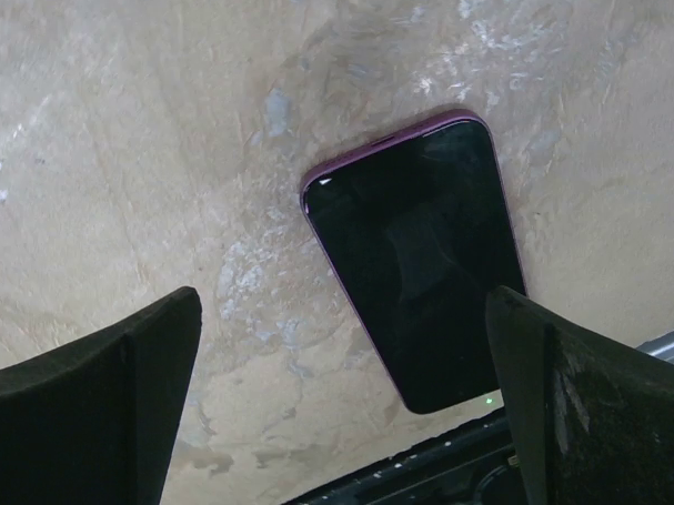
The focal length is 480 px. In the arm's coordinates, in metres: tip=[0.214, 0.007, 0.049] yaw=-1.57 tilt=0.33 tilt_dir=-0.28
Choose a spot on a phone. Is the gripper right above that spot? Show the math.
Phone: pixel (403, 202)
Spot straight below the gripper: (335, 235)
Offset right in the picture ≈ 0.025 m
Offset up in the picture ≈ 0.012 m
Picture right, in the arm's axes = (cos(yaw), sin(yaw)) = (cos(-1.57), sin(-1.57)) = (0.001, -1.000)
Picture up, in the arm's axes = (-sin(yaw), cos(yaw)) = (1.000, 0.001)
Move = offset right × picture right + offset up × picture up = 0.025 × (0.001, -1.000) + 0.012 × (1.000, 0.001) = (0.012, -0.025) m
Goal = tip + move = (0.214, 0.007) + (0.012, -0.025) = (0.226, -0.018) m
Distance to move = √(0.012² + (-0.025)²) = 0.028 m
Lined up (within 0.02 m)? 0.028 ≥ 0.02, so no
